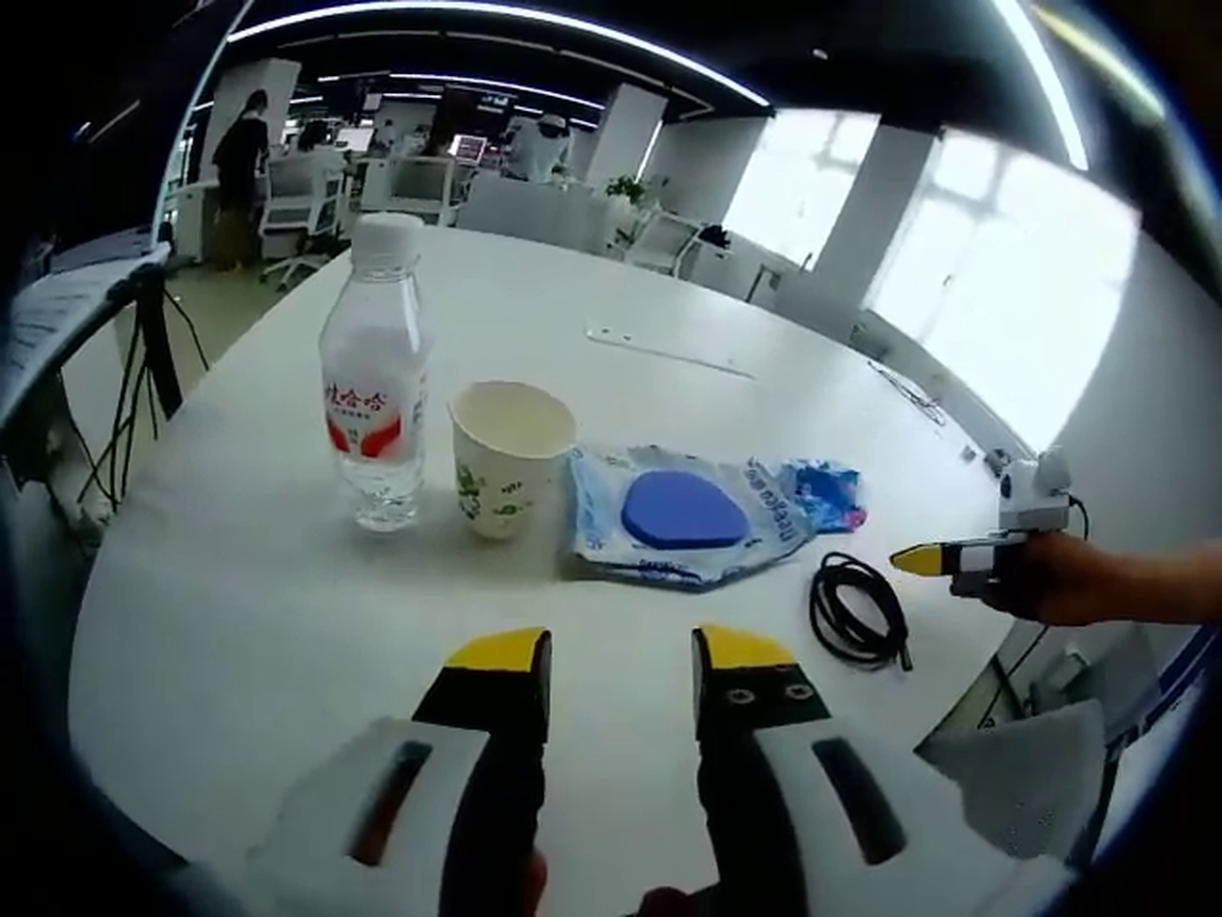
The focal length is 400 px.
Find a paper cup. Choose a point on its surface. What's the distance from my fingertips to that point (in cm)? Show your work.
Where the fingertips would meet: at (615, 611), depth ≈ 12.4 cm
Paper cup: at (516, 430), depth ≈ 23.5 cm
Forward = object depth − fingertip depth = 23.5 − 12.4 = 11.1 cm
Right of the fingertips ≈ -6.1 cm
Down from the fingertips ≈ -6.5 cm
Distance = √(forward² + right² + down²) = √(11.1² + (-6.1)² + (-6.5)²) = 14.2 cm
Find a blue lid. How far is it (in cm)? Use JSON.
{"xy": [676, 511], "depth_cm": 30.1}
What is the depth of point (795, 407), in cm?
60.4
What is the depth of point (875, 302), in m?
2.449
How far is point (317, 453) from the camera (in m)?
0.230
